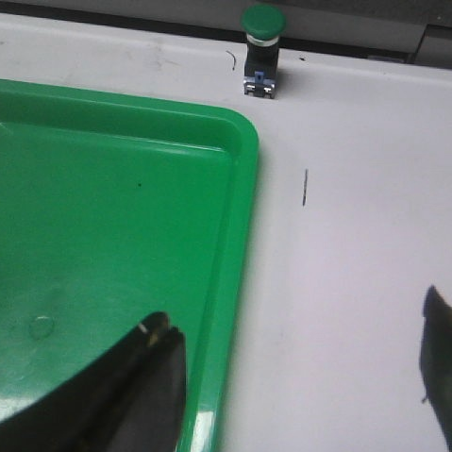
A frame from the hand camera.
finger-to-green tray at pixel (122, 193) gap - 30 cm
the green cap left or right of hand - left
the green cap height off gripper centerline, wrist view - up 9 cm
